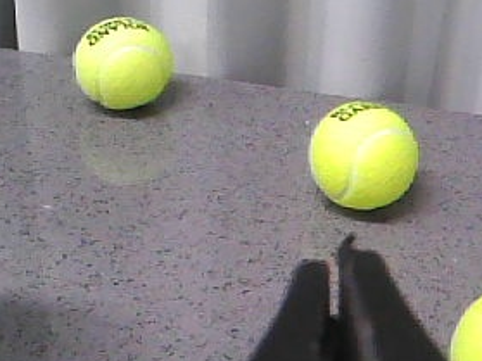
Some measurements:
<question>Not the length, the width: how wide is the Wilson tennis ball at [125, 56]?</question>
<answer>Approx. 6.7 cm</answer>
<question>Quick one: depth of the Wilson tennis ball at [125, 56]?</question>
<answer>Approx. 59.1 cm</answer>
